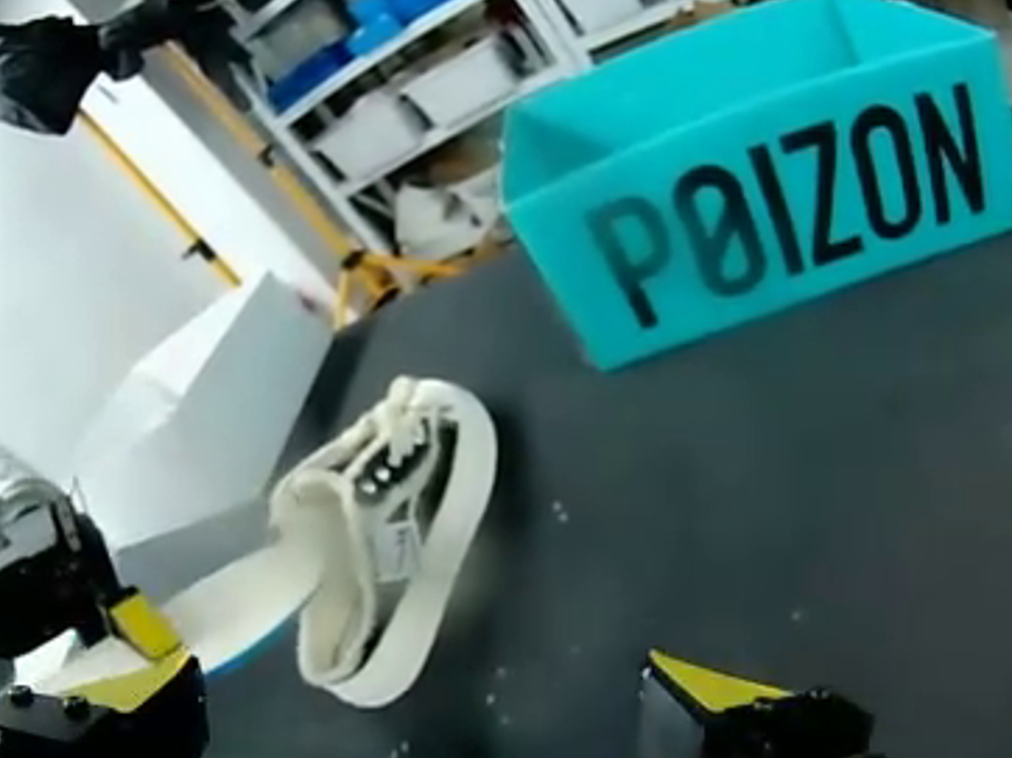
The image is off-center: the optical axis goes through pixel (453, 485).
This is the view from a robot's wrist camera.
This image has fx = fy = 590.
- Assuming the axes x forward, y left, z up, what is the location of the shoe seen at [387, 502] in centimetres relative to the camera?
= [37.4, 2.4, -2.7]
